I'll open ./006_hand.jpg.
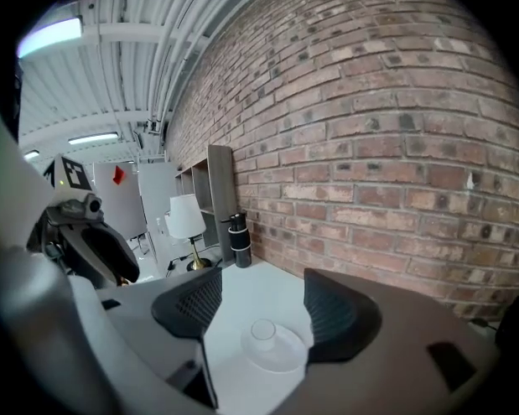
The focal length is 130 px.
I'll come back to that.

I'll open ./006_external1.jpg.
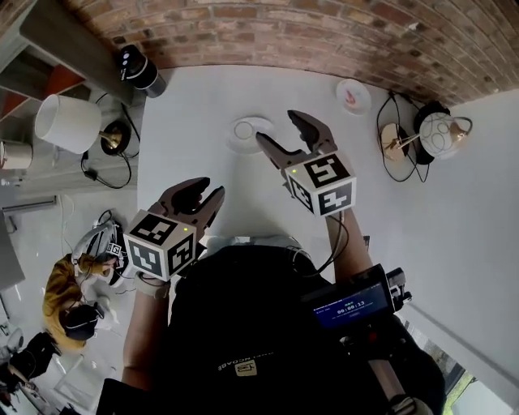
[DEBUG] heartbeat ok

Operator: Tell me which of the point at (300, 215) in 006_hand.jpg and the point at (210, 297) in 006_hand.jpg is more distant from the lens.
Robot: The point at (300, 215) in 006_hand.jpg.
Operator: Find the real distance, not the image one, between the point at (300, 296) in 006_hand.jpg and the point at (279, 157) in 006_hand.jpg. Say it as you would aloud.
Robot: Twenty inches.
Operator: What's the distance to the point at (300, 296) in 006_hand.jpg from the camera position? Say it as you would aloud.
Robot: Fifteen inches.
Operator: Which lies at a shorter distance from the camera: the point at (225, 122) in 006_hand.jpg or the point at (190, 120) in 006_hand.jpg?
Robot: The point at (225, 122) in 006_hand.jpg.
